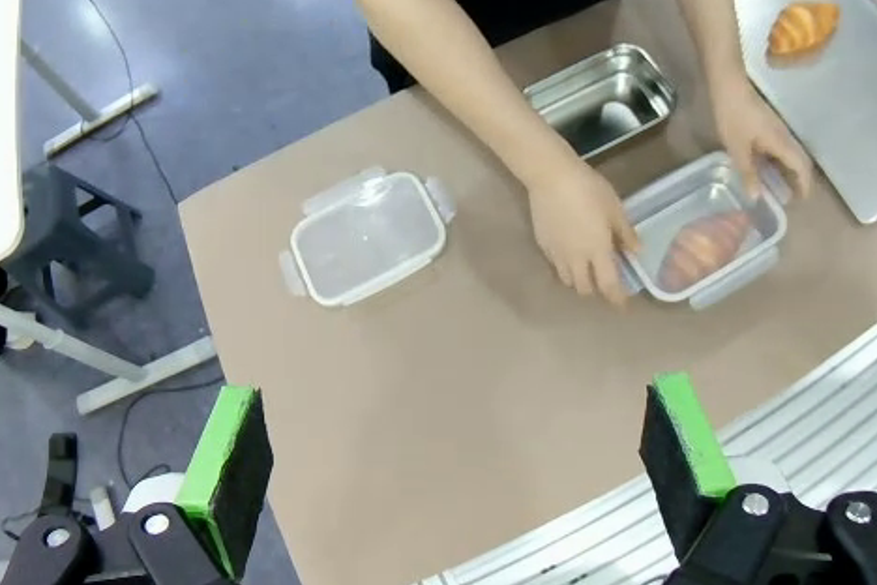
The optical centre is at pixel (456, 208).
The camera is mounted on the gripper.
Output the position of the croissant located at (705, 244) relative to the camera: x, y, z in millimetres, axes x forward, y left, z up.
(743, -284, -40)
